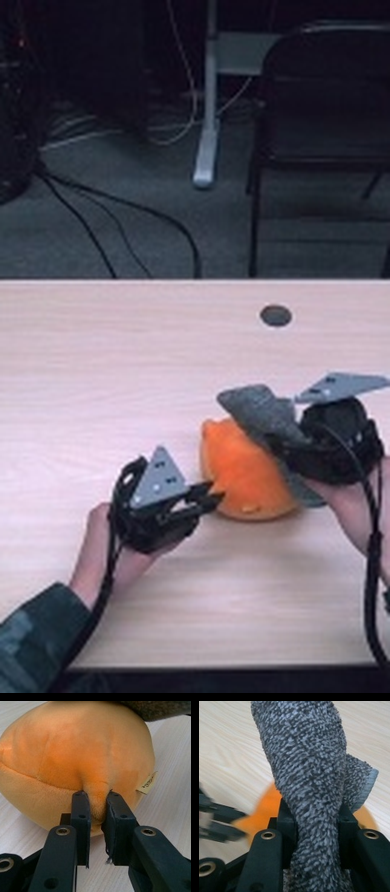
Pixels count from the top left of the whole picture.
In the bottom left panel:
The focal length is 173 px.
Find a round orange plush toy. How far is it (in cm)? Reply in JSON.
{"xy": [71, 761], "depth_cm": 9.7}
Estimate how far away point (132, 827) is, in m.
0.07
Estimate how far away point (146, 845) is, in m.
0.06
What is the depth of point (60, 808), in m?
0.11
